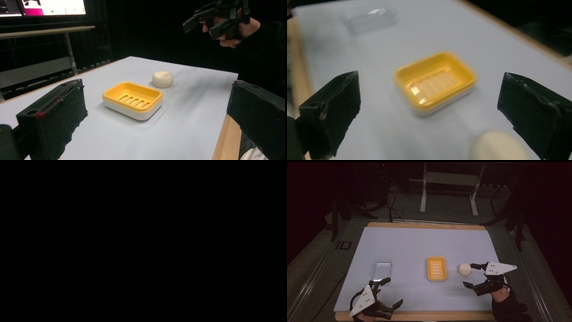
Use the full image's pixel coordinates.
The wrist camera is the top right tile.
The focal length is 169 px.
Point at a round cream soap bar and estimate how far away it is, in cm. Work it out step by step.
Pixel: (498, 149)
Edge pixels: (472, 148), (523, 148)
Span in pixels = 523 - 472 = 51 px
Real span ~ 6.2 cm
Depth = focal length * real span / span in pixels = 169 * 6.2 / 51 = 20.5 cm
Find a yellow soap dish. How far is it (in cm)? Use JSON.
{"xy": [435, 82], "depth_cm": 31.6}
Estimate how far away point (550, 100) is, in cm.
6.3
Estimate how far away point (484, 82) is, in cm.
33.5
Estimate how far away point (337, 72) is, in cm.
33.5
